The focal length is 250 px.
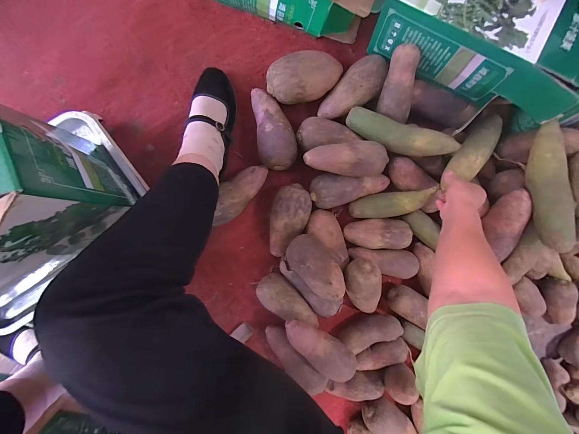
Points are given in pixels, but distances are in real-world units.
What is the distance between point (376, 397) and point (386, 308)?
200 mm

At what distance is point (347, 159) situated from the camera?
491 millimetres

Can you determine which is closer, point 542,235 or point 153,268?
point 153,268

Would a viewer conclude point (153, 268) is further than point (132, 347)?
Yes

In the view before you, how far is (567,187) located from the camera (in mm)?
466

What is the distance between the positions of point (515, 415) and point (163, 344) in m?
0.296

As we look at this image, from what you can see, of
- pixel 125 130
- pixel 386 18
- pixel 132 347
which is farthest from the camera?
pixel 125 130

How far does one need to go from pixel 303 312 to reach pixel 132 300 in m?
0.391

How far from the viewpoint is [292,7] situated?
485 mm

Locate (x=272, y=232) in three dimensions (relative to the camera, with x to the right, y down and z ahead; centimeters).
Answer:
(-3.8, 3.4, 55.6)

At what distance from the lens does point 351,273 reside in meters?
0.526

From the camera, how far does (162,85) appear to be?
1.796 feet

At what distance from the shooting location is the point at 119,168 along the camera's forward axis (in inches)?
17.21

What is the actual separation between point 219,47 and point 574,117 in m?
0.737

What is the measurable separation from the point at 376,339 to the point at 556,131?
54.9 cm

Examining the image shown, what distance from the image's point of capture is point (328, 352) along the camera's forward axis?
516mm

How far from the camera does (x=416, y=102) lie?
57.9cm

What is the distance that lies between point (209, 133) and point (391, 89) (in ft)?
1.219

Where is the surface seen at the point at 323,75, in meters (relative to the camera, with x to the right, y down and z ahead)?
(0.069, -0.287, 0.515)

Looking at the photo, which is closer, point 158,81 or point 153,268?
point 153,268

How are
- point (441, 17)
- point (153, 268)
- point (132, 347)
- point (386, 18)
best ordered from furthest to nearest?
point (386, 18), point (441, 17), point (153, 268), point (132, 347)

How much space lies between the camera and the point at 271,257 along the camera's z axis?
24.08 inches

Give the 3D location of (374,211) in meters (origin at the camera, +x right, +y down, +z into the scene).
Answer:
(0.195, -0.012, 0.580)
